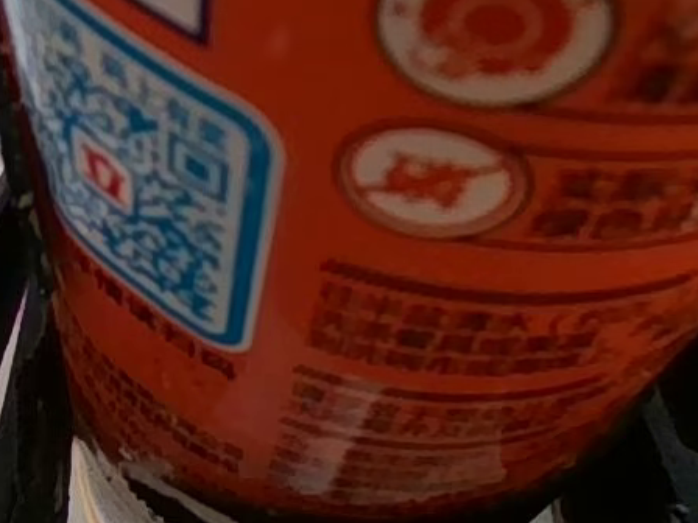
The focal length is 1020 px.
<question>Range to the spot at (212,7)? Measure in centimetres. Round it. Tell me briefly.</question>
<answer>The spot at (212,7) is at a depth of 5 cm.</answer>
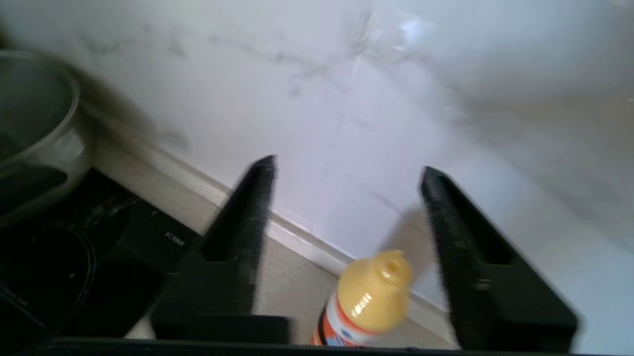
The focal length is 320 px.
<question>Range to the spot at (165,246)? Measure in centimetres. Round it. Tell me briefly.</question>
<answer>The spot at (165,246) is at a depth of 43 cm.</answer>
